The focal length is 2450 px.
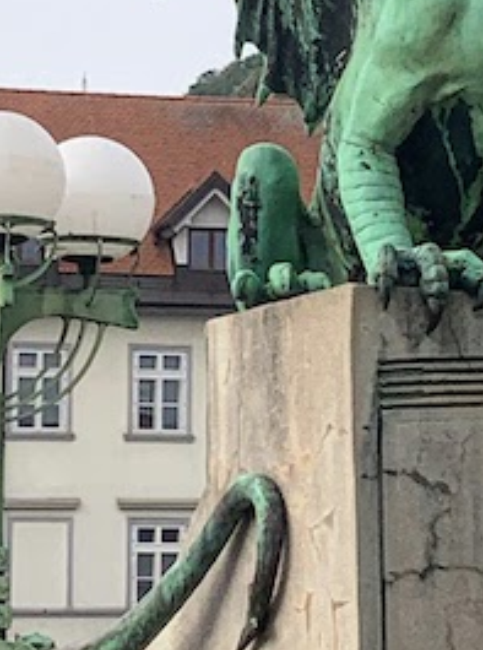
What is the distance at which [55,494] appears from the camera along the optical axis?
115ft

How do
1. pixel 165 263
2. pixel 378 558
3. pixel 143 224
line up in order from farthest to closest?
pixel 165 263 > pixel 143 224 > pixel 378 558

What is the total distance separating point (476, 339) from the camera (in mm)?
4370

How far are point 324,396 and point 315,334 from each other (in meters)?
0.12

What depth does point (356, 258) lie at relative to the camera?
5049 mm

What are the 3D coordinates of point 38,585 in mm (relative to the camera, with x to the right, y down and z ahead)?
(-2841, 3628, 34572)

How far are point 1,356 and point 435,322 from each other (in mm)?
3824

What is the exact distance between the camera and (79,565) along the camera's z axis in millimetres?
34666

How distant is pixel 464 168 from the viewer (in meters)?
4.80

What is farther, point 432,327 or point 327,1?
point 327,1

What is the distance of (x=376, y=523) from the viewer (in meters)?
4.25

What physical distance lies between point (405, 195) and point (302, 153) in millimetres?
30071

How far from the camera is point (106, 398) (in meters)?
35.2

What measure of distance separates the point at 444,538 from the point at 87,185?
4826 mm

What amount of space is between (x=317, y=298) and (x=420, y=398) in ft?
0.95

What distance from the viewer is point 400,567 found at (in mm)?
4241

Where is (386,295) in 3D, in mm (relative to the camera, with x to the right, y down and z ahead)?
(256, -52, 4336)

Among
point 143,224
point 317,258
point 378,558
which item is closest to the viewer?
point 378,558

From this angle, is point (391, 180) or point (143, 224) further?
point (143, 224)

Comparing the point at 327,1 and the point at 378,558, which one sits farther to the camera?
the point at 327,1

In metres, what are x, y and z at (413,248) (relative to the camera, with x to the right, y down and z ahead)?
(0.31, -0.14, 4.37)

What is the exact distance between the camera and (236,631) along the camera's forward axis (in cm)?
466

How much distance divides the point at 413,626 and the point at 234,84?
192ft
